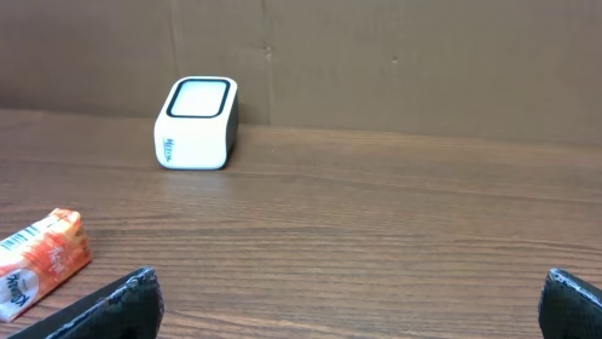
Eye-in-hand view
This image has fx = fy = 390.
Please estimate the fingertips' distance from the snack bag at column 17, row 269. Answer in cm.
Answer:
31.6 centimeters.
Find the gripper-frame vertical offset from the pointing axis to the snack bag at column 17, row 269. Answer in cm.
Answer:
Down: 13.1 centimeters.
